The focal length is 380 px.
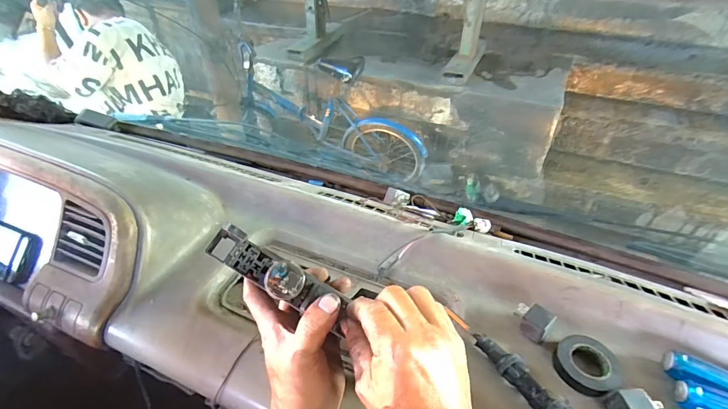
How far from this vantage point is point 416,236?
50.1cm

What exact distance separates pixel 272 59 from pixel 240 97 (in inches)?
12.34

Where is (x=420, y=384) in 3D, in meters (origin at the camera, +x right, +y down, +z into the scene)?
(0.039, 0.128, 0.269)

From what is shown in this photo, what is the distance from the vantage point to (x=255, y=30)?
2423 mm

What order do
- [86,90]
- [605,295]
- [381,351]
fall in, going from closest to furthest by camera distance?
[381,351]
[605,295]
[86,90]

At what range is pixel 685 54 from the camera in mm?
1984

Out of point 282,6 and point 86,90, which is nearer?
point 86,90

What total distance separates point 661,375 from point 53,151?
0.826 metres

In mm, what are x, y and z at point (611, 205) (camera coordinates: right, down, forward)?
(1143, 8, 1808)

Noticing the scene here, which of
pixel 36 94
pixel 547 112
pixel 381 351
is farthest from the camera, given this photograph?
pixel 547 112

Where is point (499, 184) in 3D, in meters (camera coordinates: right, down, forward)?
(0.700, -0.102, 2.005)

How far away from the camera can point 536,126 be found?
1723 mm

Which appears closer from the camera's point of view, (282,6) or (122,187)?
(122,187)

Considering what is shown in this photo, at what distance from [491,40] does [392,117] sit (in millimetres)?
904

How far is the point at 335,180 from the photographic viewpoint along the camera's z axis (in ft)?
2.200

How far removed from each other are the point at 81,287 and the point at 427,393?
430 millimetres

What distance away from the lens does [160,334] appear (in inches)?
16.37

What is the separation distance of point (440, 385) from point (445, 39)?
8.674 ft

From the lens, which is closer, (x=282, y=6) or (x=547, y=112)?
(x=547, y=112)

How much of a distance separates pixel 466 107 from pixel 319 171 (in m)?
1.327

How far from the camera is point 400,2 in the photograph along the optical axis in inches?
98.16

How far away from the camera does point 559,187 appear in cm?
186.0

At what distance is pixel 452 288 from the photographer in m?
0.473
